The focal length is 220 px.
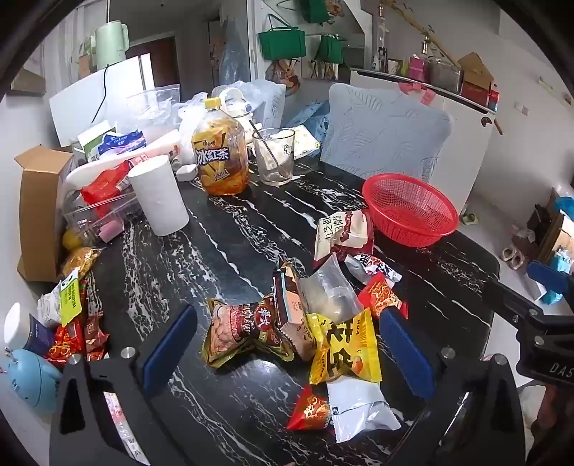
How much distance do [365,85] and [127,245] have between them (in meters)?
1.824

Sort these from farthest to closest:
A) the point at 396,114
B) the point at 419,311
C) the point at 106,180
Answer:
the point at 396,114 > the point at 106,180 > the point at 419,311

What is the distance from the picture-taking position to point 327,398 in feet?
0.528

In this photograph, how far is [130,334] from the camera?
0.736 feet

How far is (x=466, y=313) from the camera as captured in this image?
228mm

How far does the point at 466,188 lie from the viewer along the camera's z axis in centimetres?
119.5

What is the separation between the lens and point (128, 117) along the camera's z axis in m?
0.450

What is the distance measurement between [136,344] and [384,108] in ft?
2.830

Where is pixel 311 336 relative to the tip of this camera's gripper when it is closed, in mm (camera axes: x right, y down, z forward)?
(23, 48, 52)

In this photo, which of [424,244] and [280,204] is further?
[280,204]

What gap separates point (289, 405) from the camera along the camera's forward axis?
178 millimetres

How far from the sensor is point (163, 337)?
7.5 cm

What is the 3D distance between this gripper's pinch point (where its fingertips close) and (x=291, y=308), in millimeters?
56

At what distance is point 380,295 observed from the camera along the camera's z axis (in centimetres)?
22.8

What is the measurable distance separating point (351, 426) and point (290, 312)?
11.8 cm

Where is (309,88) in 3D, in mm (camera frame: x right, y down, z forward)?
(244, -1602, 1872)

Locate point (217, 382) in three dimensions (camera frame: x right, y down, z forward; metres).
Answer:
(-0.074, 0.150, 0.195)

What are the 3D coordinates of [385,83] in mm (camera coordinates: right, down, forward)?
(733, -1184, 1196)

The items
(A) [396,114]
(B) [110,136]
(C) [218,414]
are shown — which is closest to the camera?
(C) [218,414]

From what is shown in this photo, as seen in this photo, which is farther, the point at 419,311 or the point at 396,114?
the point at 396,114

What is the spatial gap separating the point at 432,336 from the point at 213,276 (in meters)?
0.308

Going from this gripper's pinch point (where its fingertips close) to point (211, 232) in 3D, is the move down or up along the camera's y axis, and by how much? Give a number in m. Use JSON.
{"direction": "up", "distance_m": 0.052}

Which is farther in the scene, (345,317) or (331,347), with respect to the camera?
(345,317)

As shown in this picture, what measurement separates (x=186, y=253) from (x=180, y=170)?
0.926 ft

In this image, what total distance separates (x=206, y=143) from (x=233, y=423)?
1.373 ft

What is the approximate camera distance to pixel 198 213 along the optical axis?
0.401 metres

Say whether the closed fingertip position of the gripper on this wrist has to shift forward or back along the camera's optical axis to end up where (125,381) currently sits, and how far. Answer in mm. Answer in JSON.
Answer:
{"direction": "back", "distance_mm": 83}
